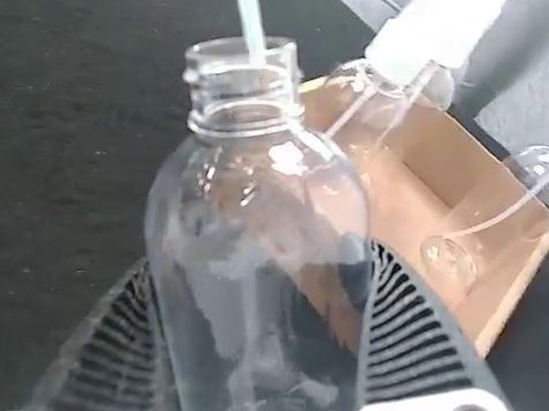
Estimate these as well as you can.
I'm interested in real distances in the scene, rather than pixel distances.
distance between point x=323, y=105 and point x=214, y=214 = 0.166 metres
range to point x=189, y=367 = 0.108 metres
farther one between point x=323, y=105 and point x=381, y=322 = point x=323, y=105
point x=240, y=360 z-depth = 0.107 metres
